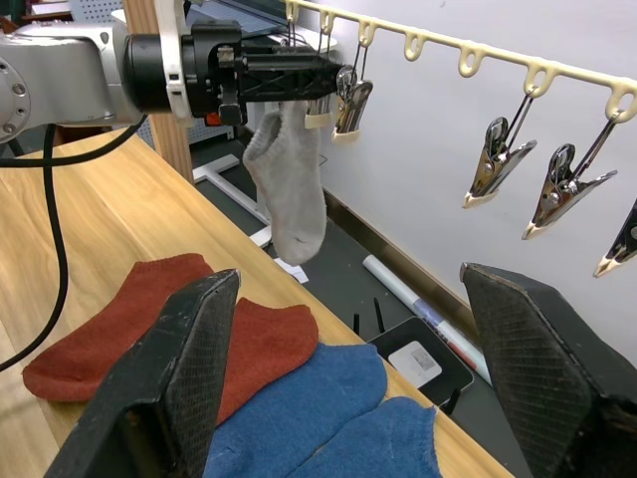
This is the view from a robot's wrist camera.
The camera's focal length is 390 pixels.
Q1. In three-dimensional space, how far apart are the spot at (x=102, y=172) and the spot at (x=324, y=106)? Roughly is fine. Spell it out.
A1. Thirty-eight centimetres.

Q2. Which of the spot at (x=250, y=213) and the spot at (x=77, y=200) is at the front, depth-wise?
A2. The spot at (x=77, y=200).

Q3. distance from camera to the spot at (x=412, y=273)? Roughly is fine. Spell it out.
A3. One hundred twenty-three centimetres.

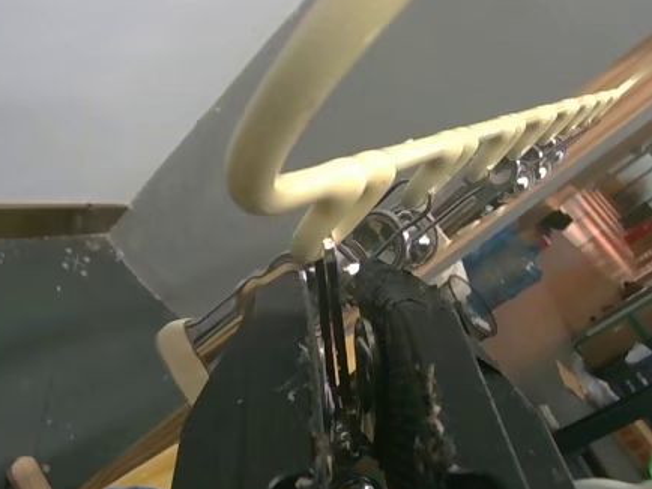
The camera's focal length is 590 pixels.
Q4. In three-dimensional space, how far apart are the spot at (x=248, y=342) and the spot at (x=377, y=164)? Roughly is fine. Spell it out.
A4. Three centimetres.

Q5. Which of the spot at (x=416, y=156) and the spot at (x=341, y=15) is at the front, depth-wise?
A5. The spot at (x=341, y=15).

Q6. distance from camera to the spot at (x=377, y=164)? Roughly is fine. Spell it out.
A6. Nine centimetres.

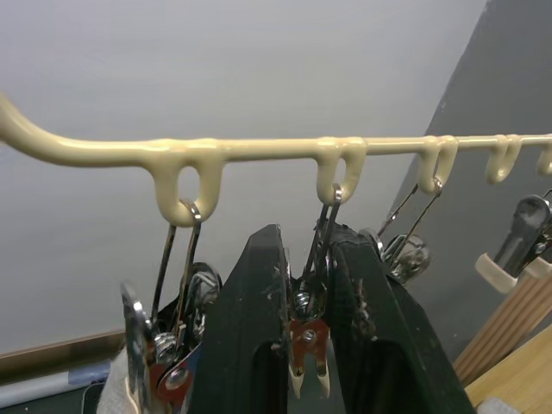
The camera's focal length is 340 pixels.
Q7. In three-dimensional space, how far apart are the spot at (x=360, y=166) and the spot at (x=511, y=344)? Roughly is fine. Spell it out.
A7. Fifty-three centimetres.

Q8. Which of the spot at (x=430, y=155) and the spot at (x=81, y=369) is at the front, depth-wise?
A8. The spot at (x=430, y=155).

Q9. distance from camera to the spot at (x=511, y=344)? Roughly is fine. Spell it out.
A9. Forty-seven centimetres.

